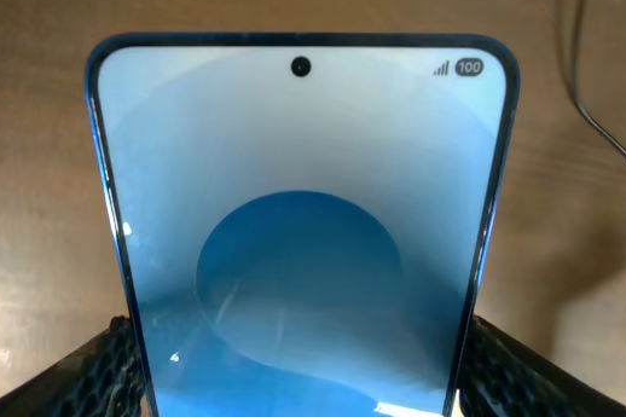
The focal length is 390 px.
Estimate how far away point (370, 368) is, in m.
0.09
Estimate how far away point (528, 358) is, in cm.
7.0
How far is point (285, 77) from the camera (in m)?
0.07
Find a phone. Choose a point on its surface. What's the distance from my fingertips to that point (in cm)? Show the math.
Where the fingertips would meet: pixel (300, 339), depth ≈ 9.5 cm
Phone: pixel (301, 149), depth ≈ 7.3 cm
Ahead = object depth − fingertip depth = 7.3 − 9.5 = -2.2 cm
Right of the fingertips ≈ 0.0 cm
Down from the fingertips ≈ -4.3 cm
Straight-line distance = √(ahead² + right² + down²) = √((-2.2)² + 0.0² + (-4.3)²) = 4.8 cm
